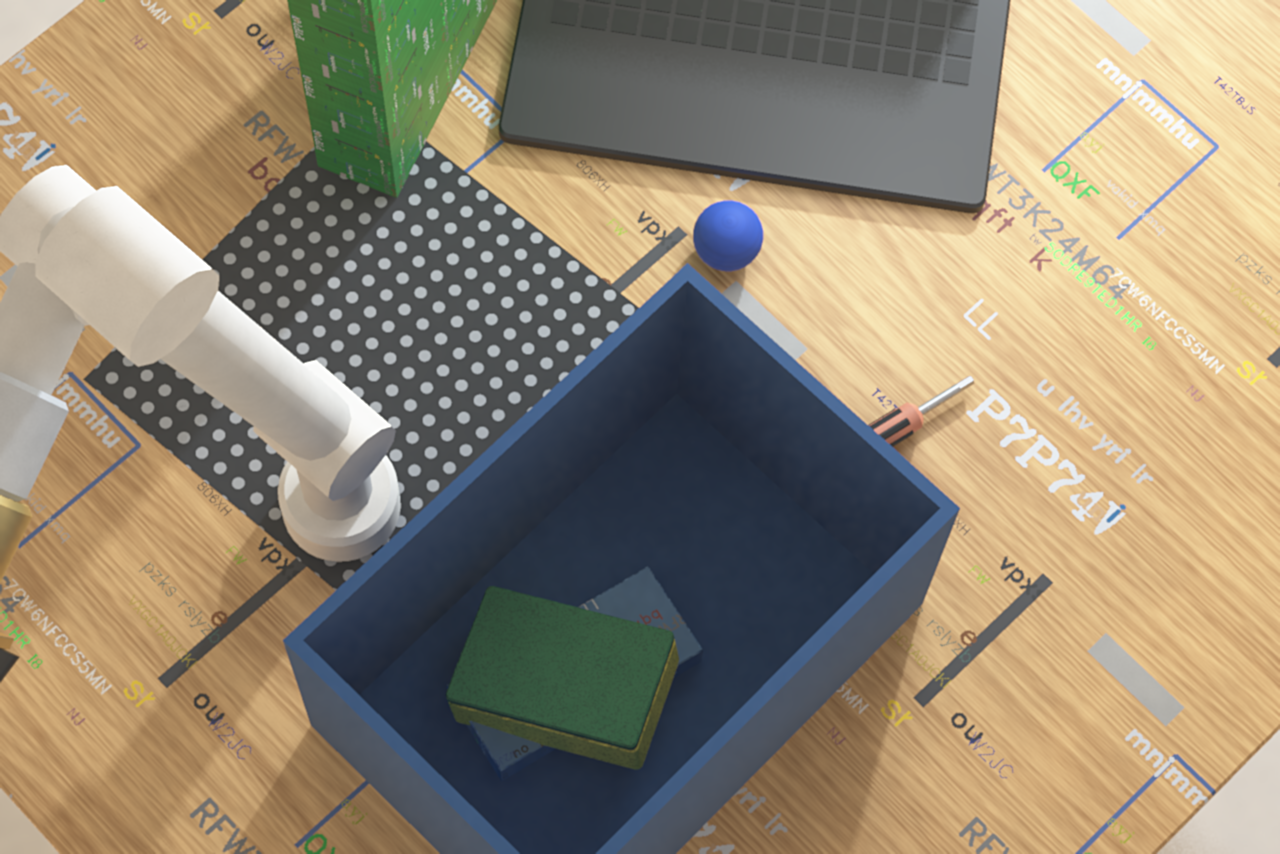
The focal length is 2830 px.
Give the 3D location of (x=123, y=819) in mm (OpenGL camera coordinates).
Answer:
(-291, -221, -1594)

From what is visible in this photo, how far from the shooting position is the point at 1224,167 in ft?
5.760

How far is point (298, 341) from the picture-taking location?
5.575ft

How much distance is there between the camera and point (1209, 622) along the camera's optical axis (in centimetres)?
165.0

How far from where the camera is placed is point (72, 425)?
5.502 feet

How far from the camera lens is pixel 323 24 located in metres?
1.557

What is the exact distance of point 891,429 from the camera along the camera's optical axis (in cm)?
166.8

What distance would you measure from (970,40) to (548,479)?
40.9 cm

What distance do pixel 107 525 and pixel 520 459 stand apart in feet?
0.917

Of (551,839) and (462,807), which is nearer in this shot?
(462,807)

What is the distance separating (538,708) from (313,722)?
13.3 cm

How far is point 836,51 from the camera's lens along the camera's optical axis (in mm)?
1764

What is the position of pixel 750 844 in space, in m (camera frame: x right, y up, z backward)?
(0.062, -0.235, -1.597)

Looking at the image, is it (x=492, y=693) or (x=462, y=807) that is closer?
(x=462, y=807)

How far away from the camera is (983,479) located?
167.9 cm

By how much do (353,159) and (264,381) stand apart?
1.234ft

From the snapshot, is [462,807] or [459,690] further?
[459,690]
